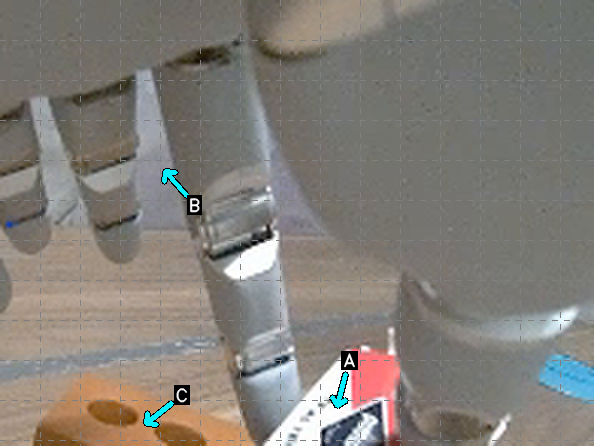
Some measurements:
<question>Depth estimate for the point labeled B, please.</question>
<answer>About 29.1in</answer>
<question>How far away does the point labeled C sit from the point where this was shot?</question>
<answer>About 10.1in</answer>
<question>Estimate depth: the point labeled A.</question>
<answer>About 5.6in</answer>
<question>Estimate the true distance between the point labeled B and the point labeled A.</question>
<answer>About 24.6in</answer>
